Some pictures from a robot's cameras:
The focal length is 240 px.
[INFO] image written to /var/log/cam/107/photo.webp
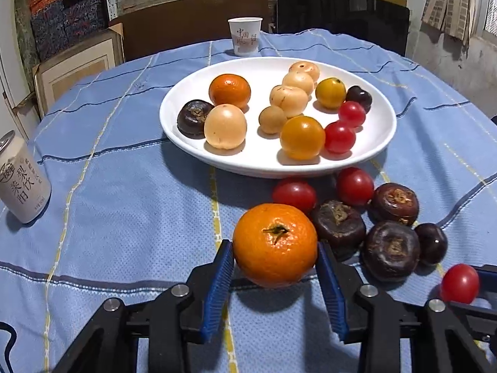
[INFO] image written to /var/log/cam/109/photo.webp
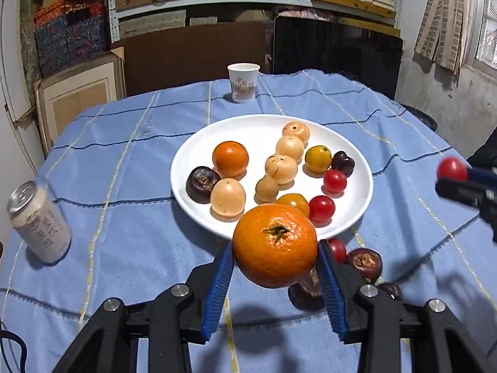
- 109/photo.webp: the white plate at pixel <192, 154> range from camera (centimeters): 31.1
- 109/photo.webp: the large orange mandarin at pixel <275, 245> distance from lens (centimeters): 10.3
